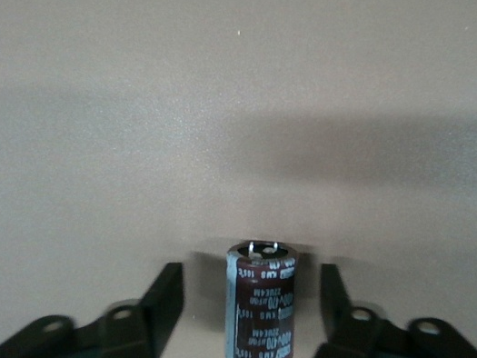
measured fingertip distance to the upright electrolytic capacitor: 2.9 centimetres
